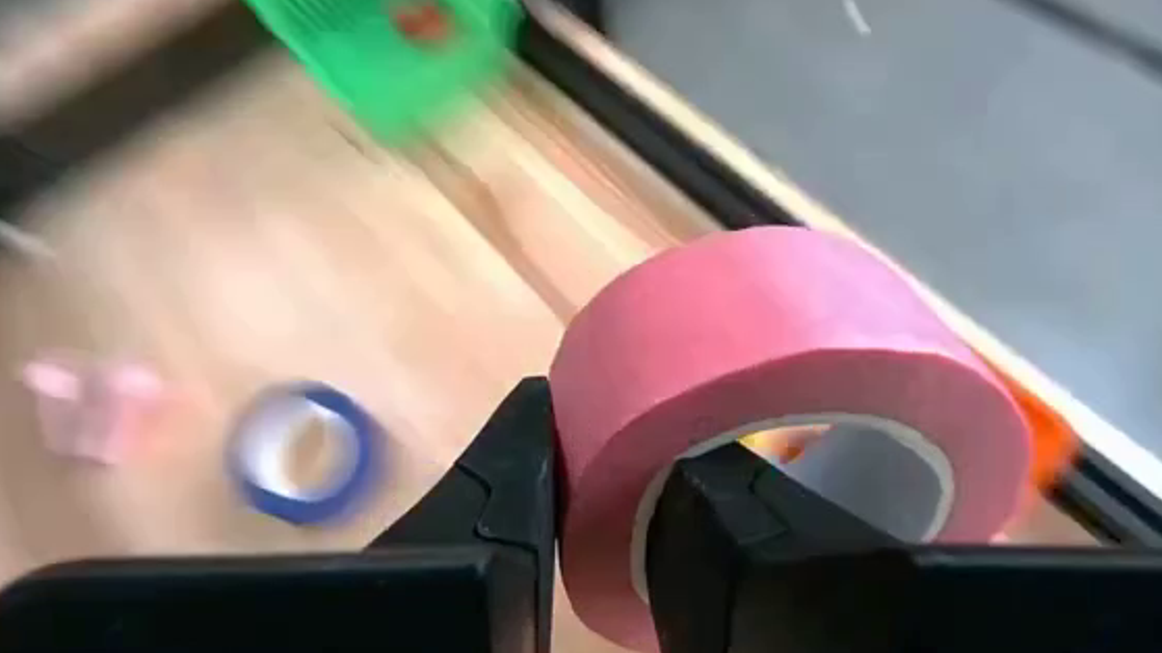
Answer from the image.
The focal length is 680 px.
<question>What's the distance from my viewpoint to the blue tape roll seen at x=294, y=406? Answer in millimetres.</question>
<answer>316 mm.</answer>
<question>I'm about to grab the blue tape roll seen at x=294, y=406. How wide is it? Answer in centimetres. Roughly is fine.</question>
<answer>7 cm.</answer>
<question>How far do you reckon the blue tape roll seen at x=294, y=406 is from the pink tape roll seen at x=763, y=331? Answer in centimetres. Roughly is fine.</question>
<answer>28 cm.</answer>
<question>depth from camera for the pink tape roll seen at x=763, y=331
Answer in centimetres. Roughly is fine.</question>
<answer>7 cm.</answer>
